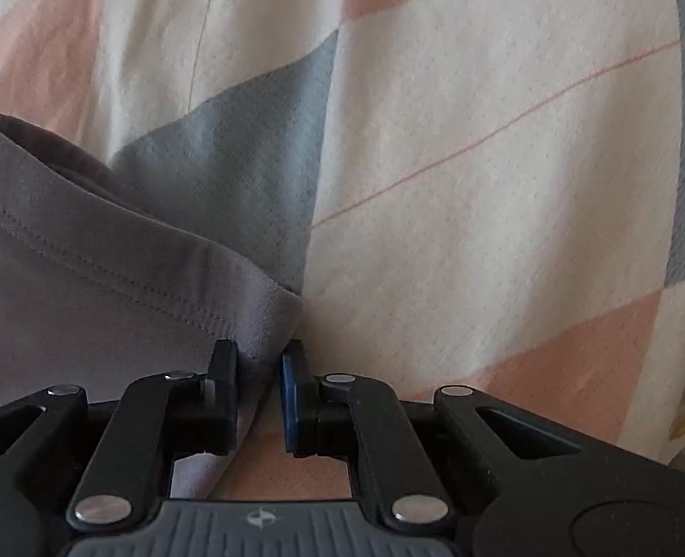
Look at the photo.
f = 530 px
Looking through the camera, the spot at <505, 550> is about 54 mm away.
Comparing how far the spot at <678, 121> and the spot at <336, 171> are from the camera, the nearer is the spot at <678, 121>.
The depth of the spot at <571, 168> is 139 mm.
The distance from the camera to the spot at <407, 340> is 153 mm.
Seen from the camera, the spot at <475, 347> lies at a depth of 145 mm.
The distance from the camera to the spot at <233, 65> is 182 mm.
